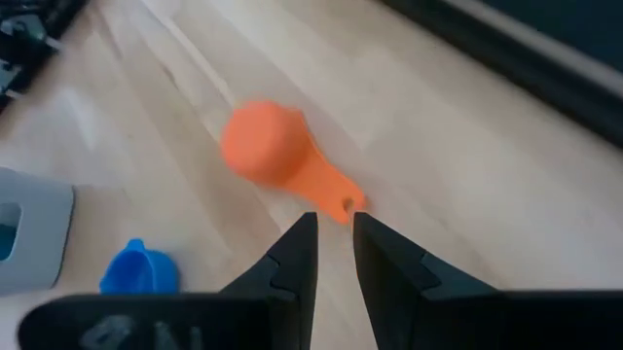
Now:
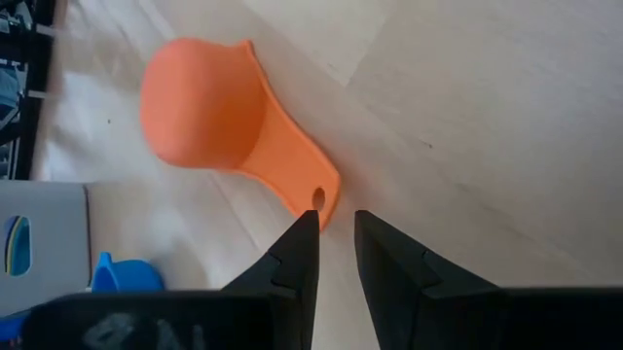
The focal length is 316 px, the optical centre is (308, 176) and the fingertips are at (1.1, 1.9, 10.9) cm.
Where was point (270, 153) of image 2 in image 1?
[312, 178]
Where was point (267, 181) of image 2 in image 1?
[307, 196]
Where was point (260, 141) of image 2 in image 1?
[302, 170]
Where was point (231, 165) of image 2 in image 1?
[278, 183]
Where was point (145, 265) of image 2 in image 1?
[165, 257]
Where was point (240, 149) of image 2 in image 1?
[287, 173]
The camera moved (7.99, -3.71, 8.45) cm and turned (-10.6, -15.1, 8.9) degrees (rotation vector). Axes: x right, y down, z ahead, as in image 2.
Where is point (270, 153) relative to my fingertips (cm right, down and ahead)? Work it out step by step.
Match in image 1: (312, 178)
Lens distortion: small
Corrected for the turn = (312, 178) rotated by (10.6, 15.1, -8.9) degrees = (394, 110)
Disparity in x = 394 − 270 = 124 px
Pixels from centre = 394 − 308 = 86 px
Depth = (focal length × move right − pixels from centre × move ahead) ÷ disparity = (316 × 7.99 − 86 × 8.45) ÷ 124 = (2524.84 − 726.7) ÷ 124 = 1798.14 ÷ 124 = 14.5 cm
Right of the camera = (x − centre x) × depth ÷ focal length = (270 − 308) × 14.5 ÷ 316 = -1.7 cm
Down from the camera = (y − centre y) × depth ÷ focal length = (153 − 176) × 14.5 ÷ 316 = -1.1 cm
Offset = (right, down, depth) − fingertips = (-1.7, -1.1, 14.5) − (1.1, 1.9, 10.9) = (-2.8, -3.0, 3.6) cm
If I closed now, would that point be between the fingertips? no
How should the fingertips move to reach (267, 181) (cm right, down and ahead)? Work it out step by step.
Match in image 1: (307, 196)
Lens distortion: small
Corrected for the turn = (307, 196) rotated by (10.6, 15.1, -8.9) degrees = (391, 130)
Disparity in x = 391 − 267 = 124 px
Pixels from centre = 391 − 308 = 83 px
Depth = (focal length × move right − pixels from centre × move ahead) ÷ disparity = (316 × 7.99 − 83 × 8.45) ÷ 124 = (2524.84 − 701.35) ÷ 124 = 1823.49 ÷ 124 = 14.7 cm
Right of the camera = (x − centre x) × depth ÷ focal length = (267 − 308) × 14.7 ÷ 316 = -1.9 cm
Down from the camera = (y − centre y) × depth ÷ focal length = (181 − 176) × 14.7 ÷ 316 = 0.2 cm
Offset = (right, down, depth) − fingertips = (-1.9, 0.2, 14.7) − (1.1, 1.9, 10.9) = (-3.0, -1.7, 3.8) cm
If I closed now, would that point be between the fingertips? no
